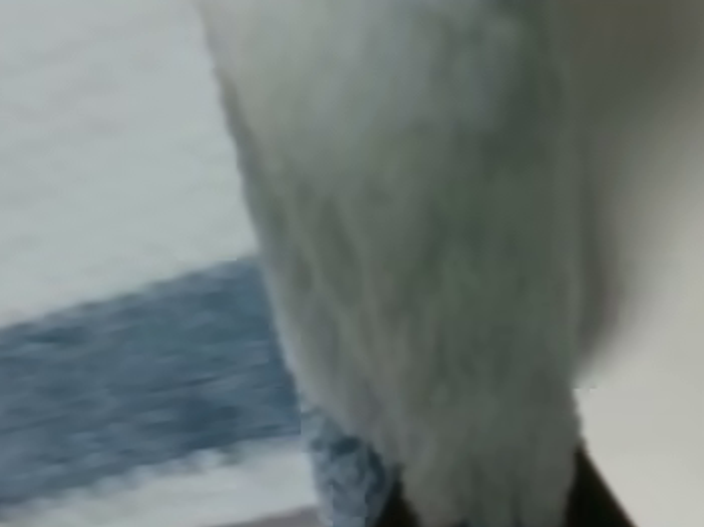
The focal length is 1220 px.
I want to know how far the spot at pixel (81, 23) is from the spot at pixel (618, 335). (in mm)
130 millimeters
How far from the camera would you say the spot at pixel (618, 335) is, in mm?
258 millimeters
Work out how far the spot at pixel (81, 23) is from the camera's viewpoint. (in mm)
253 millimeters
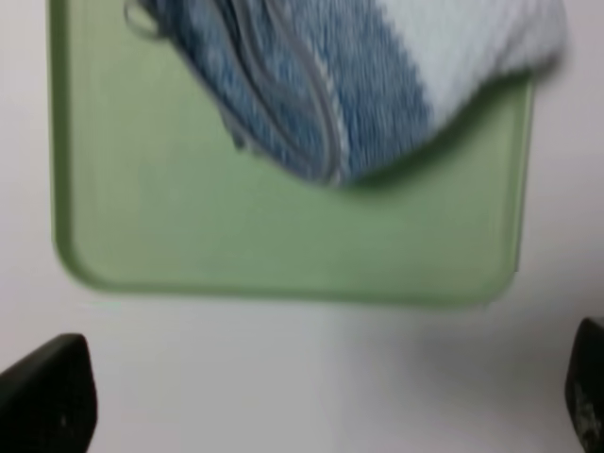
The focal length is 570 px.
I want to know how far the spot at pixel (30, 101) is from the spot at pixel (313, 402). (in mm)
250 millimeters
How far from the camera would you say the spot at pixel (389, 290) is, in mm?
341 millimeters
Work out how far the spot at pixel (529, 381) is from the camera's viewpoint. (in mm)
344 millimeters
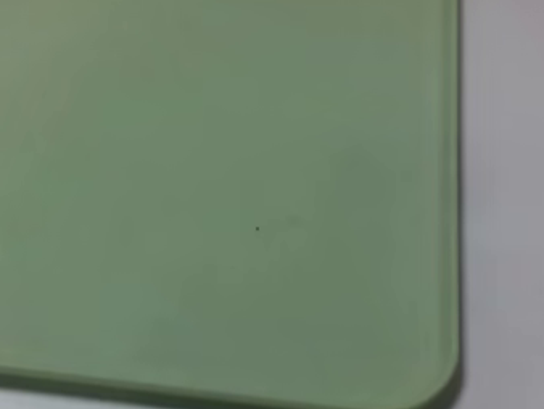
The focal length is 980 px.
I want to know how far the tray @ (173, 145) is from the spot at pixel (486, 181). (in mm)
147 millimeters
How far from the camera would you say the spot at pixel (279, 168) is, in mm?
460 millimeters
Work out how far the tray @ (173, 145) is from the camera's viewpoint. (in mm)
465 millimeters
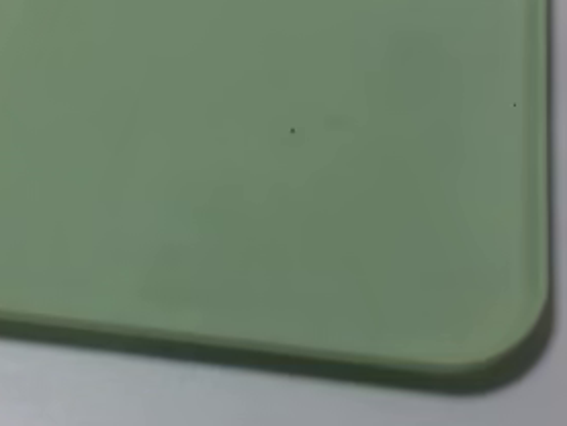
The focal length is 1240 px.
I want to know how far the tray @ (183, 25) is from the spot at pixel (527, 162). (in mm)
135 millimeters
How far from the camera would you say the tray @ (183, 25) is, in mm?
462 millimeters
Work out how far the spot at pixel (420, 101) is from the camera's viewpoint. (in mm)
445 millimeters
